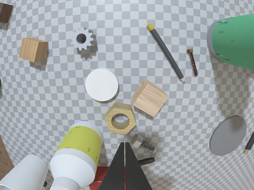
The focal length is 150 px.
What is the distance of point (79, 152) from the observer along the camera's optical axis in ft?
0.527

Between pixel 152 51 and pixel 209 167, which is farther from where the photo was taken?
pixel 209 167

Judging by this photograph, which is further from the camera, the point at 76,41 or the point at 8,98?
the point at 8,98

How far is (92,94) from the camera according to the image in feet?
0.661

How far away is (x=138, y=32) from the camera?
0.189 m

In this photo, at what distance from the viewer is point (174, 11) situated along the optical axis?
0.589ft

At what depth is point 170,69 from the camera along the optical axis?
0.205m

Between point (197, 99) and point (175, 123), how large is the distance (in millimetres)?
52

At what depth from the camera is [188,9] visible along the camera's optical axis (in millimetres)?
178

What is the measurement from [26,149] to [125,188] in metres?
0.203

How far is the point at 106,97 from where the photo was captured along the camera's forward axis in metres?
0.203

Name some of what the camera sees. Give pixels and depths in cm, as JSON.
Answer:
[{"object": "bottle", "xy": [75, 161], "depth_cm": 14.9}, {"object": "plug", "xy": [146, 161], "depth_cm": 24.3}, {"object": "nut", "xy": [118, 125], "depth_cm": 21.9}, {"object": "bolt", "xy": [139, 142], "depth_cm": 21.9}, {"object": "gear", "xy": [79, 37], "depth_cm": 17.9}, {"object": "cube", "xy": [149, 98], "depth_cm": 18.3}]

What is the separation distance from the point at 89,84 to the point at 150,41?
0.097 meters

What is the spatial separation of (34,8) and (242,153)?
18.87 inches

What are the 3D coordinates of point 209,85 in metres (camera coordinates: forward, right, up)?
(0.212, 0.125, 0.015)

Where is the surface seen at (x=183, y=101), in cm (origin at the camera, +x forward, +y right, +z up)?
(22.0, 8.4, -1.0)

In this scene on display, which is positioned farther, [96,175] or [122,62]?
[96,175]

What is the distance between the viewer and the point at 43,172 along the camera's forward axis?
9.35 inches
